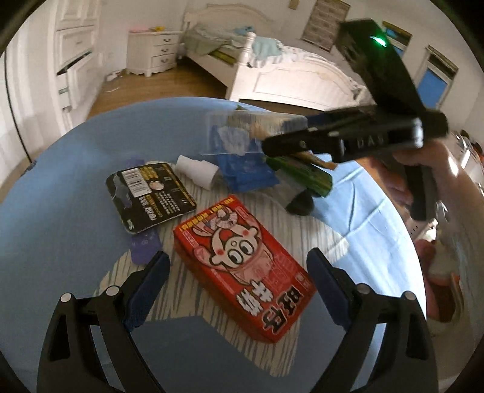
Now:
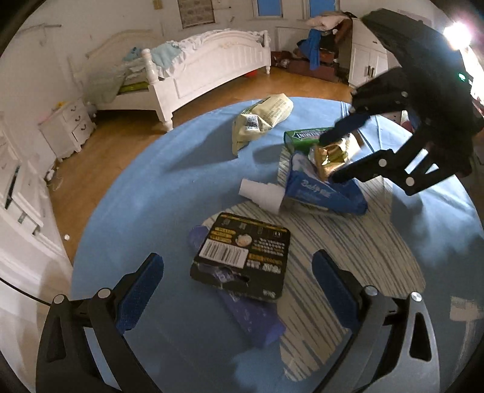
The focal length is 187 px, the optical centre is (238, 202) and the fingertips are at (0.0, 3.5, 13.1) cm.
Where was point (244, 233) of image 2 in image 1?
[162, 182]
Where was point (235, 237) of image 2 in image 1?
[153, 179]
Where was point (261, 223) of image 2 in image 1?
[182, 187]
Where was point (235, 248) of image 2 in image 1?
[144, 185]
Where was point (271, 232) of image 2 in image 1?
[181, 197]
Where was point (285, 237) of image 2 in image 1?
[187, 207]
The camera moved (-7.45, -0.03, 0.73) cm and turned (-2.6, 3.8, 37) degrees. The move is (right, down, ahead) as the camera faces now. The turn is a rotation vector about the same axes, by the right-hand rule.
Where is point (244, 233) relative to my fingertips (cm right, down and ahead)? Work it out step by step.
In image 1: (162, 182)
Lens distortion: small
Corrected for the turn = (162, 182) rotated by (2.6, -3.8, -37) degrees = (149, 229)
Parallax in x = 149 - 244 = -95 px
Pixels from centre = 149 - 238 = -89 px
Depth = (focal length · move right - pixels from centre · move ahead) / parallax = (187 · (-7.45) - (-89) · 0.73) / (-95) = (-1393.15 - (-64.97)) / (-95) = -1328.18 / (-95) = 14.0 cm
Right of the camera = (x - centre x) · depth / focal length = (244 - 238) · 14.0 / 187 = 0.4 cm
Down from the camera = (y - centre y) · depth / focal length = (233 - 202) · 14.0 / 187 = 2.3 cm
From the fingertips = (right, down, depth) - fingertips = (0.4, 2.3, 14.0) - (0.0, 3.5, 13.1) = (0.4, -1.2, 0.9) cm
Between the fingers? maybe
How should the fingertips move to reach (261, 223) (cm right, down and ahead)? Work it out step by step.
In image 1: (182, 187)
Lens distortion: small
Corrected for the turn = (182, 187) rotated by (2.6, -3.8, -37) degrees = (169, 220)
Parallax in x = 169 - 261 = -92 px
Pixels from centre = 169 - 238 = -69 px
Depth = (focal length · move right - pixels from centre · move ahead) / parallax = (187 · (-7.45) - (-69) · 0.73) / (-92) = (-1393.15 - (-50.37)) / (-92) = -1342.78 / (-92) = 14.6 cm
Right of the camera = (x - centre x) · depth / focal length = (261 - 238) · 14.6 / 187 = 1.8 cm
Down from the camera = (y - centre y) · depth / focal length = (223 - 202) · 14.6 / 187 = 1.6 cm
From the fingertips = (right, down, depth) - fingertips = (1.8, 1.6, 14.6) - (0.0, 3.5, 13.1) = (1.8, -1.9, 1.5) cm
Between the fingers? no
